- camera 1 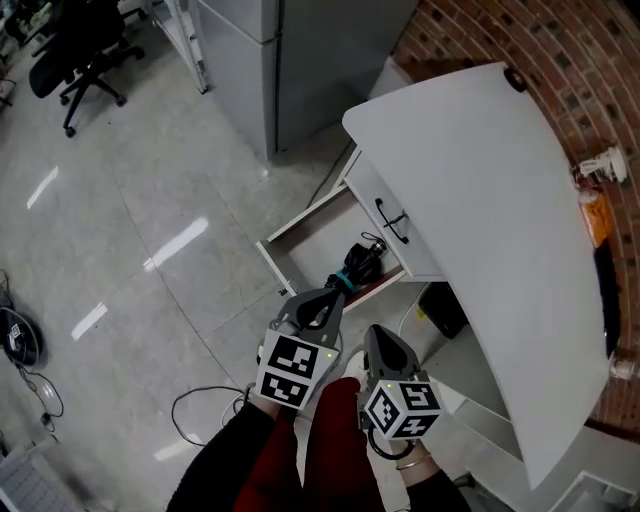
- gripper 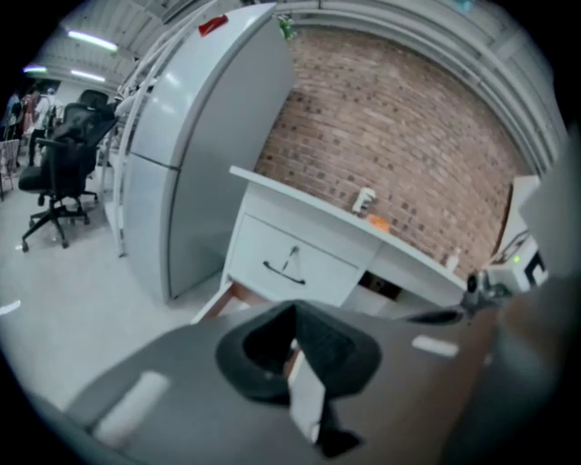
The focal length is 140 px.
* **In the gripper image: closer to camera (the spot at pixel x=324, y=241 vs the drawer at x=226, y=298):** spot at pixel x=324, y=241
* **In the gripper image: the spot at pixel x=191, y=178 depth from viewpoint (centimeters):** 43
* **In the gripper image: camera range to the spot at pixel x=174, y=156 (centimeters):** 33
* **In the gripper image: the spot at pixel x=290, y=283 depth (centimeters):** 33
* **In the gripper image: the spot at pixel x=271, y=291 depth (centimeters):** 35
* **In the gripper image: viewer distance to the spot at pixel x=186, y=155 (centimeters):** 37
